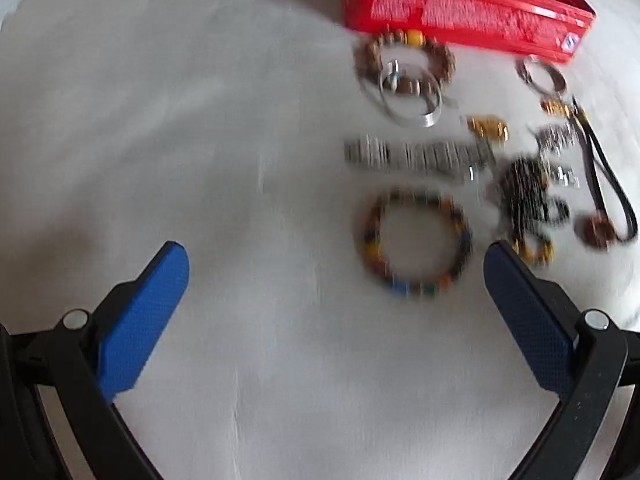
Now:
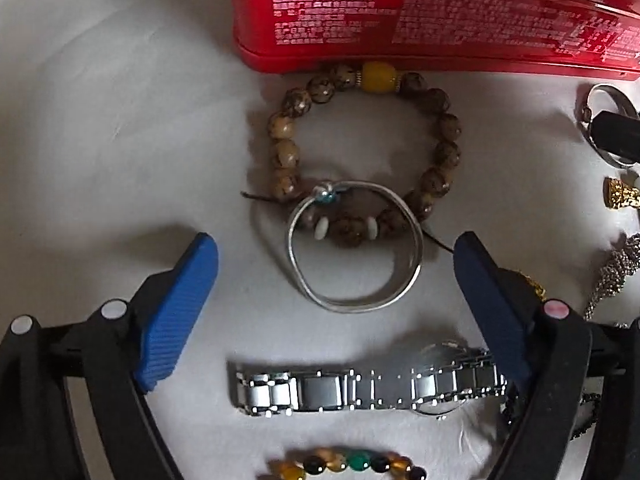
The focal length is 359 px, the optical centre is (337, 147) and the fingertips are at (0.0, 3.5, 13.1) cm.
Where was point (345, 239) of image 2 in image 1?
[404, 93]
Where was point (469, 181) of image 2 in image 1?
[459, 82]
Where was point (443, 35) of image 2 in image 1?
[445, 20]
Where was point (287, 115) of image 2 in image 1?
[375, 43]
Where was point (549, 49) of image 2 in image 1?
[499, 32]
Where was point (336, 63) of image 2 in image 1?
[396, 27]
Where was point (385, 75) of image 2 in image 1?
[418, 36]
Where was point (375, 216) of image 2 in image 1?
[419, 81]
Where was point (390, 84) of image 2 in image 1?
[420, 41]
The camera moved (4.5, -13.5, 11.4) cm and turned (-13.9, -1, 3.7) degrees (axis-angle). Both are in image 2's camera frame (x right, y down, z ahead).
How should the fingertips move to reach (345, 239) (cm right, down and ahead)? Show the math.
Same point in image 1: (404, 93)
Lens distortion: small
With the camera's turn undone = (404, 93) rotated by (13.9, 1, -3.7) degrees = (409, -7)
Shift in y = -7 - 239 = -246 px
Pixels from centre = -7 - 147 = -154 px
Depth = (focal length * move down - pixels from centre * move ahead) / shift = (359 * (-13.5) - (-154) * 11.4) / (-246) = (-4846.5 - (-1755.6)) / (-246) = -3090.9 / (-246) = 12.6 cm
Right of the camera = (x - centre x) * depth / focal length = (345 - 337) * 12.6 / 359 = 0.3 cm
Down from the camera = (y - centre y) * depth / focal length = (239 - 147) * 12.6 / 359 = 3.2 cm
Offset = (right, down, depth) - fingertips = (0.3, 3.2, 12.6) - (0.0, 3.5, 13.1) = (0.3, -0.3, -0.5) cm
Between the fingers? yes
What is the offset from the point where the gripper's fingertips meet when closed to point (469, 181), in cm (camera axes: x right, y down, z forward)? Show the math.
Same point in image 1: (459, 82)
Lens distortion: small
With the camera's turn undone = (459, 82) rotated by (13.9, 1, -3.7) degrees = (469, -24)
Shift in y = -24 - 181 = -205 px
Pixels from centre = -24 - 147 = -171 px
Depth = (focal length * move down - pixels from centre * move ahead) / shift = (359 * (-13.5) - (-171) * 11.4) / (-205) = (-4846.5 - (-1949.4)) / (-205) = -2897.1 / (-205) = 14.1 cm
Right of the camera ≈ 5.5 cm
Down from the camera ≈ 1.4 cm
Offset = (right, down, depth) - fingertips = (5.5, 1.4, 14.1) - (0.0, 3.5, 13.1) = (5.5, -2.1, 1.0) cm
Between the fingers? no
